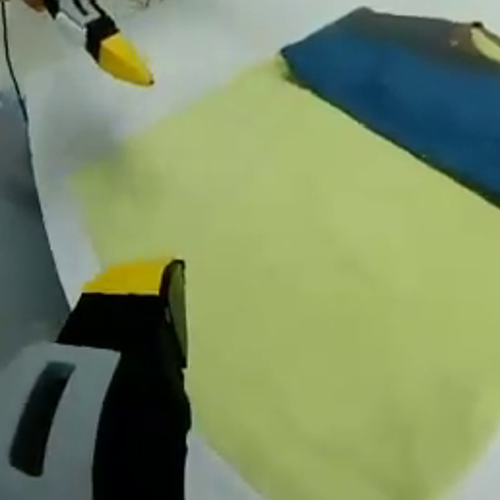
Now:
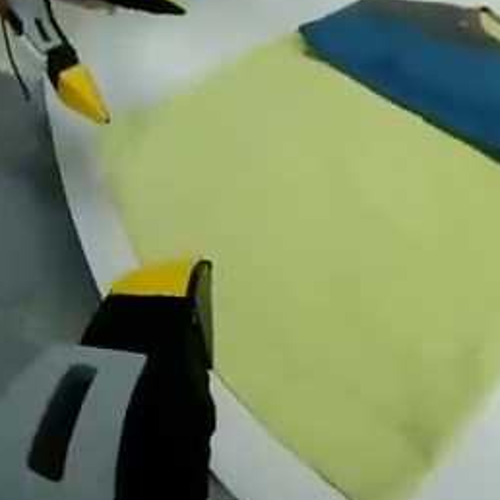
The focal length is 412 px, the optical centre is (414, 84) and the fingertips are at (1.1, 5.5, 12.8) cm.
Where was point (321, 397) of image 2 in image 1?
[301, 450]
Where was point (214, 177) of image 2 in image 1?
[190, 214]
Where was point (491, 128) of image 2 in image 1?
[483, 163]
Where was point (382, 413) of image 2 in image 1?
[366, 466]
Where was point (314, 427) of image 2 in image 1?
[295, 478]
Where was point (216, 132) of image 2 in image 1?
[192, 166]
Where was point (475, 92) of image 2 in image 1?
[466, 120]
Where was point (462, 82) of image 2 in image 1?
[452, 109]
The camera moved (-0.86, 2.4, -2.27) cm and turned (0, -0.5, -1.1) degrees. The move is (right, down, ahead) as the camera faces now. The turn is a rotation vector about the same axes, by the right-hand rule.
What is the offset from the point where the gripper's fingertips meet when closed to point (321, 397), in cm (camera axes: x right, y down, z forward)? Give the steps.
In image 1: (301, 450)
Lens distortion: too large to triangulate
Estimated depth ~ 15.7 cm
Right of the camera ~ -4.6 cm
Down from the camera ~ 15.6 cm
From the fingertips = (right, down, depth) - fingertips = (-4.6, 15.6, 15.7) - (1.1, 5.5, 12.8) = (-5.7, 10.1, 2.9) cm
Would closing now pinch that exact spot? no
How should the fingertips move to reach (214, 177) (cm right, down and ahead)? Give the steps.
In image 1: (190, 214)
Lens distortion: too large to triangulate
Estimated depth ~ 27.5 cm
Right of the camera ~ -14.9 cm
Down from the camera ~ 6.9 cm
From the fingertips = (right, down, depth) - fingertips = (-14.9, 6.9, 27.5) - (1.1, 5.5, 12.8) = (-16.0, 1.4, 14.7) cm
Would closing now pinch that exact spot? no
